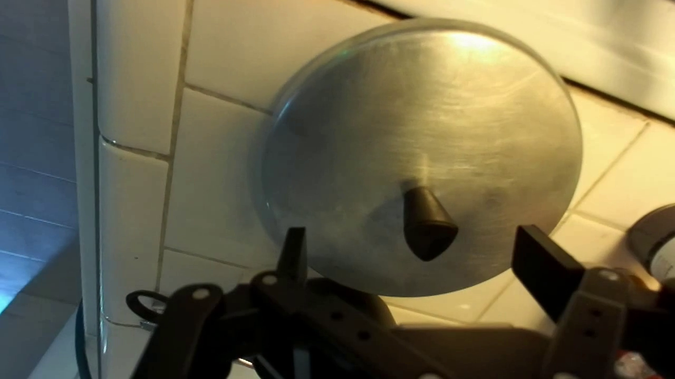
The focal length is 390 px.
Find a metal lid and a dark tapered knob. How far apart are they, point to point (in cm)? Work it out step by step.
Metal lid: pixel (427, 107), depth ≈ 15.9 cm
Dark tapered knob: pixel (430, 227), depth ≈ 15.1 cm
Offset across the image ≈ 4.9 cm
Depth offset = 15.9 − 15.1 = 0.8 cm
Distance = √(offset across the image² + depth offset²) = √(4.9² + 0.8²) = 5.0 cm
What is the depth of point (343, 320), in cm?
8.9
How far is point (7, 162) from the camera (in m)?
1.311
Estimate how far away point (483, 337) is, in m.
0.093
